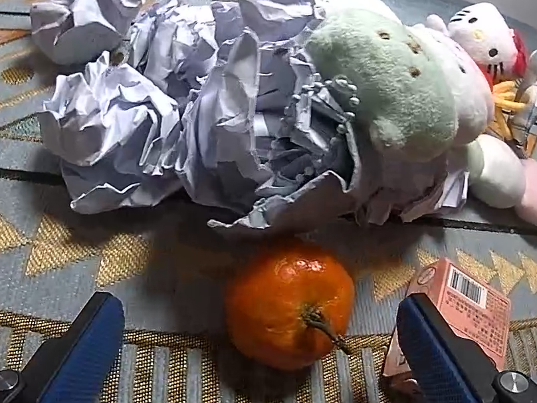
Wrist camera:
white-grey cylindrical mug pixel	Not in frame
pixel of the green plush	<383, 83>
